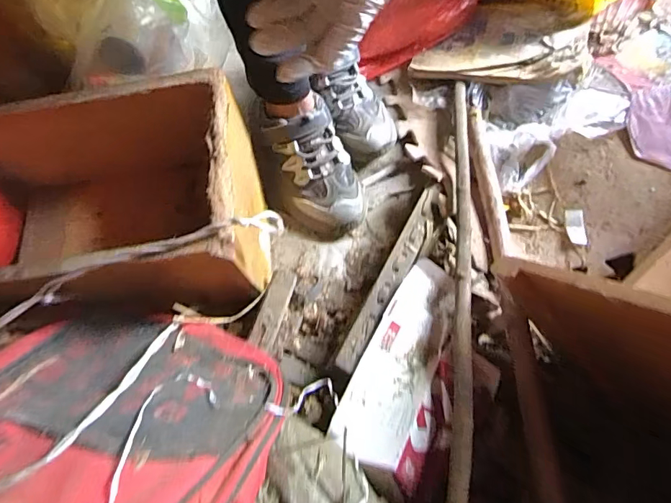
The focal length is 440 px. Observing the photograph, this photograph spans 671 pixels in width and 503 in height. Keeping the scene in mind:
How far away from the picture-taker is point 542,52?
25.92 inches

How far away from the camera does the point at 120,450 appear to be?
31.9cm

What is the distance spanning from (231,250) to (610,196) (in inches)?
20.27

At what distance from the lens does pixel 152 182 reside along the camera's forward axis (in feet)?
1.952

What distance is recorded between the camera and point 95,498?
294 mm

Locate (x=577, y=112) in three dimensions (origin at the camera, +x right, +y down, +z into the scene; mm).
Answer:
(335, -194, 611)

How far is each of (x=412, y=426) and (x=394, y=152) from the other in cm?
40.6

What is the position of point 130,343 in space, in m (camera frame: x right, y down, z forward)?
(-0.200, 0.089, 0.436)

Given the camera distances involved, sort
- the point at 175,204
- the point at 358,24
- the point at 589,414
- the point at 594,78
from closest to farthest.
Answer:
1. the point at 358,24
2. the point at 589,414
3. the point at 175,204
4. the point at 594,78

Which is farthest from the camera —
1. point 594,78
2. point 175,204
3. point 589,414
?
point 594,78

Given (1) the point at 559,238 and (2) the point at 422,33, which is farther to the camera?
(2) the point at 422,33

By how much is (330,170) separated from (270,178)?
0.093 meters

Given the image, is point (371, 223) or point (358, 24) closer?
point (358, 24)

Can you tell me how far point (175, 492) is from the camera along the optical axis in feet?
0.979

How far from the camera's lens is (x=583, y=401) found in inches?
20.58

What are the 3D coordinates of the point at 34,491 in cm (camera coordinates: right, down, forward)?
(-20.0, 15.8, 30.0)

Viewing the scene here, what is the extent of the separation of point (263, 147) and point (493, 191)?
324mm

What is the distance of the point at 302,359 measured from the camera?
52.4 cm

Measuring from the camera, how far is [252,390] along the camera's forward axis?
1.236ft

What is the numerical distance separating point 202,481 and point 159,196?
0.397 metres

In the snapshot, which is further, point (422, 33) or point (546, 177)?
point (422, 33)

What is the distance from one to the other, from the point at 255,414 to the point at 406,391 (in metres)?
0.167

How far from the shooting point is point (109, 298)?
48.9cm
